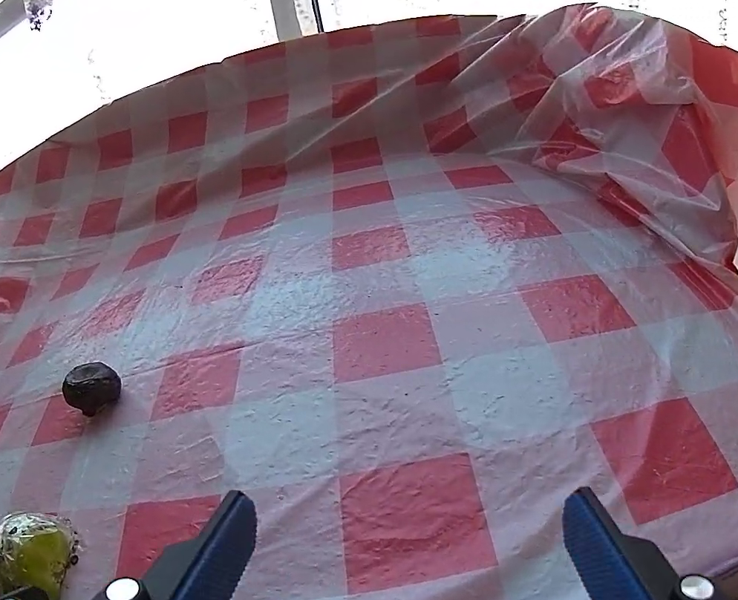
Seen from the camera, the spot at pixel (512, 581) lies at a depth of 132 millimetres.
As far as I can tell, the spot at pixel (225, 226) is 448 millimetres from the camera.
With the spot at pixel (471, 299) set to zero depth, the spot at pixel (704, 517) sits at -140 millimetres.
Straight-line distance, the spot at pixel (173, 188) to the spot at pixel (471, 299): 429 millimetres.
